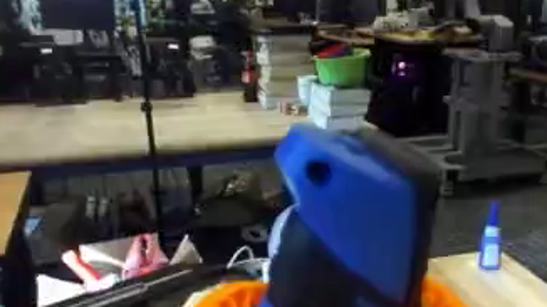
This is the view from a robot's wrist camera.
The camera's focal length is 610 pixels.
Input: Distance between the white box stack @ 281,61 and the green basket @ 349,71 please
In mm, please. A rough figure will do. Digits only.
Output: 343
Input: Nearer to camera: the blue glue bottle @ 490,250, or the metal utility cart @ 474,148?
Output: blue glue bottle
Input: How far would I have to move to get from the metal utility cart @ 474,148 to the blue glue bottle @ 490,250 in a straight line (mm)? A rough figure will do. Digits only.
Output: 2987
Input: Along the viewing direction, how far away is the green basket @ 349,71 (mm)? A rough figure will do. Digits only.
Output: 2306
